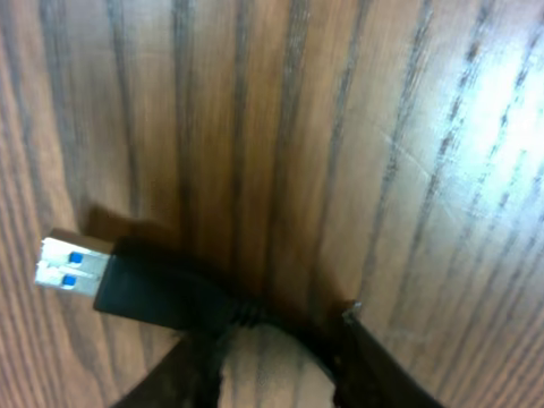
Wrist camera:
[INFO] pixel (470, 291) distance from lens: 86 mm.
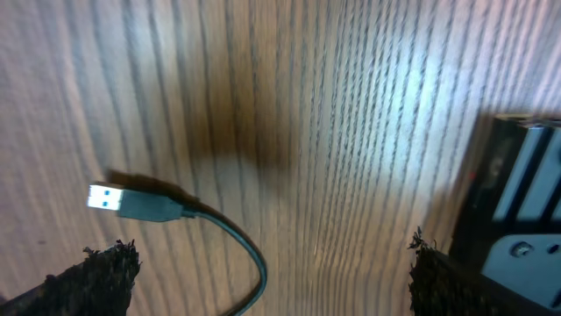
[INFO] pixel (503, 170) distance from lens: 141 mm.
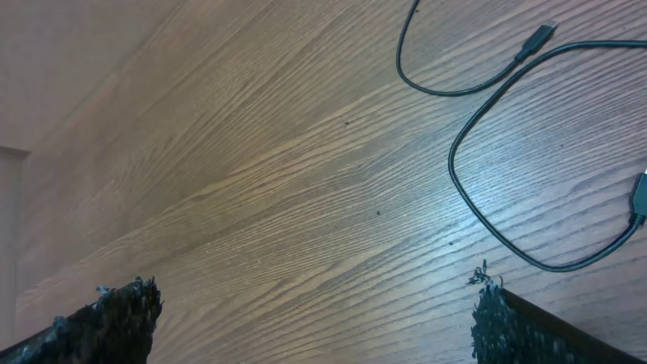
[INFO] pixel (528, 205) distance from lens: 271 mm.
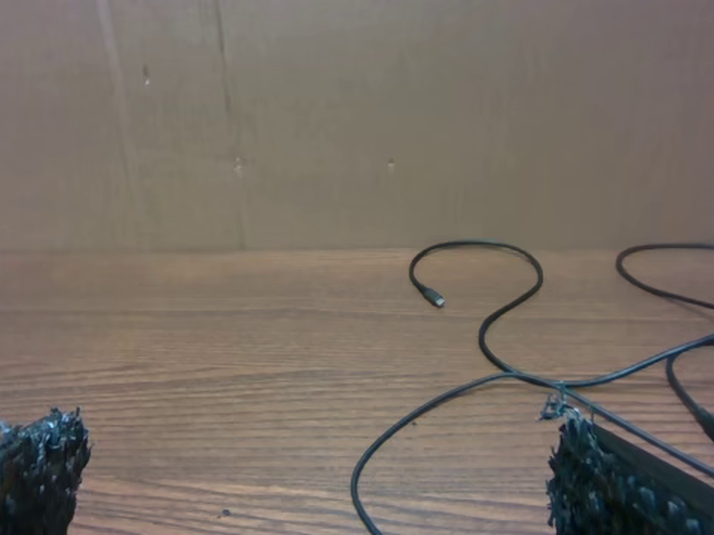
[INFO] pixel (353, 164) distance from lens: 593 mm.
